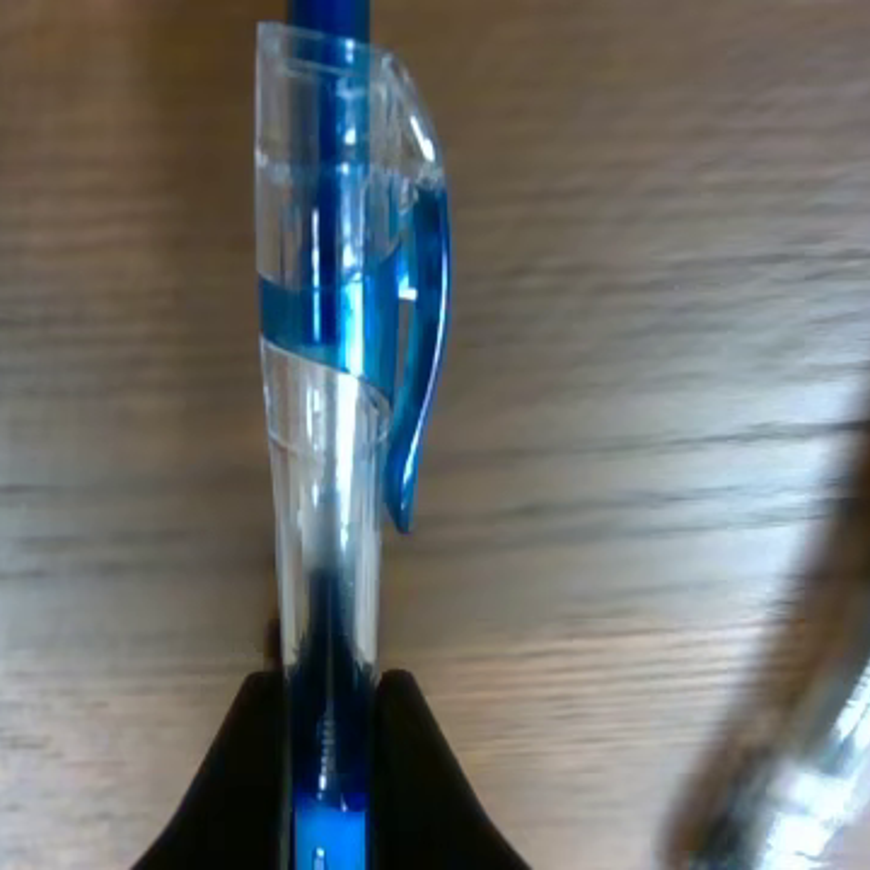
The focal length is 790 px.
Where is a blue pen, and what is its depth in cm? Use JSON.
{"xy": [349, 160], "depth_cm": 6.6}
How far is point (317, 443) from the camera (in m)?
0.08
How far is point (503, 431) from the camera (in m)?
0.08
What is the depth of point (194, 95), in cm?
6.6
